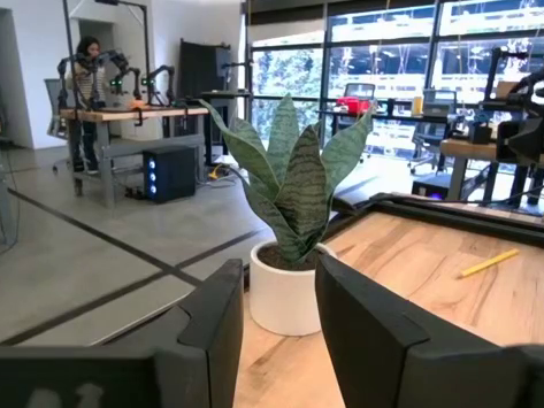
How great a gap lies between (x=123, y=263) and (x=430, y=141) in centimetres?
344.0

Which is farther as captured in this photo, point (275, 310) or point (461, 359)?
point (275, 310)

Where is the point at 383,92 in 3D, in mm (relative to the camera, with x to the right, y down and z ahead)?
(1326, -1337, 4595)

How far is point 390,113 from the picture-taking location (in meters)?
4.391

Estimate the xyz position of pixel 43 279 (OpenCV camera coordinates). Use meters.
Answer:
(-1.377, 0.457, 2.122)

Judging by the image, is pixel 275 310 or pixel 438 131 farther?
pixel 438 131

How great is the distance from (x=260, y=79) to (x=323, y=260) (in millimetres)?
5260

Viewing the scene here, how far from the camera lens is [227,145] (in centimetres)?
34.9

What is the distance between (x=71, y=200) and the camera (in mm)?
3526

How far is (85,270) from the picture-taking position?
7.375ft

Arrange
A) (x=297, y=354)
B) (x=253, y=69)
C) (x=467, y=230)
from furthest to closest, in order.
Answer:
(x=253, y=69) → (x=467, y=230) → (x=297, y=354)

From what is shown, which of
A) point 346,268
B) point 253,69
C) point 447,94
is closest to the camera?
point 346,268

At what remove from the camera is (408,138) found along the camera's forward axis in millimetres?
4330

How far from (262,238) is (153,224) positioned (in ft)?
3.046

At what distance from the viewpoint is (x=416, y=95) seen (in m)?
4.181

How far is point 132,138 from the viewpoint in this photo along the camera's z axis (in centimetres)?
384.7

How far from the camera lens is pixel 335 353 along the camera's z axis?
91 mm

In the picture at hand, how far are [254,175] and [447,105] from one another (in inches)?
160.05

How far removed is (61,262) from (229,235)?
119.7cm

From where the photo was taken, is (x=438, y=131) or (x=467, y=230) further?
(x=438, y=131)

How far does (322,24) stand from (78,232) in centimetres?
378.9

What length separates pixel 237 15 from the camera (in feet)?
16.338

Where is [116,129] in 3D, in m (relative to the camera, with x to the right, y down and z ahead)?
(-1.592, -0.764, 3.703)
